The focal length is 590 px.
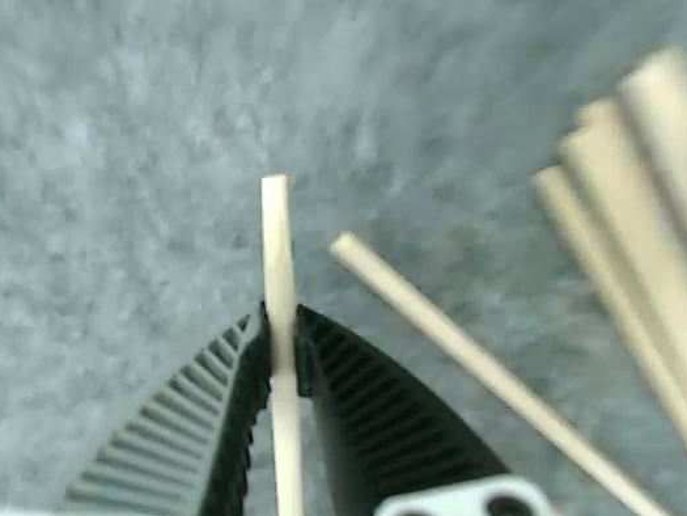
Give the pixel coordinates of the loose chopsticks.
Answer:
[652, 199]

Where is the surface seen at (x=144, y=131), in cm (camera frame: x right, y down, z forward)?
(-4.2, -2.7, 12.4)

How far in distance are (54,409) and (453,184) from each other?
110 mm

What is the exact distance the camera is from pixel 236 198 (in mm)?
131

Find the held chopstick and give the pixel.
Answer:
[279, 276]

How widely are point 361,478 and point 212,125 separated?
0.253 ft

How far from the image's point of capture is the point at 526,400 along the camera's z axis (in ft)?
0.518

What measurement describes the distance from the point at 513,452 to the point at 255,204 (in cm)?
9.7

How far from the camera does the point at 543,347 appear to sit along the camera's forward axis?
0.499ft

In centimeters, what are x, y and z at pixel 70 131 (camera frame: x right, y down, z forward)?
(-5.7, -2.7, 12.3)

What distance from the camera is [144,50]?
0.394ft

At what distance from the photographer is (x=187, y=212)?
0.427 feet

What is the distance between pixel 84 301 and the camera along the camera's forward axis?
0.443ft

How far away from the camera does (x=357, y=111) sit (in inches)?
5.00

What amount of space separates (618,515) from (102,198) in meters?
0.163

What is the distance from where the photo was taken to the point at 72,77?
0.120 m
